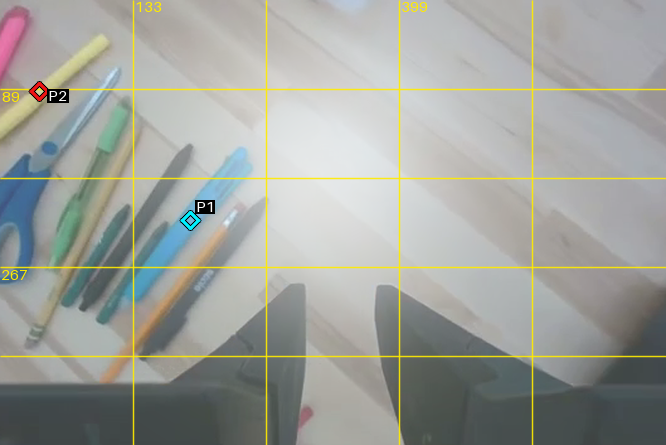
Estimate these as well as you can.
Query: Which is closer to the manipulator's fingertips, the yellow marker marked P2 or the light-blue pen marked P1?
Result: light-blue pen
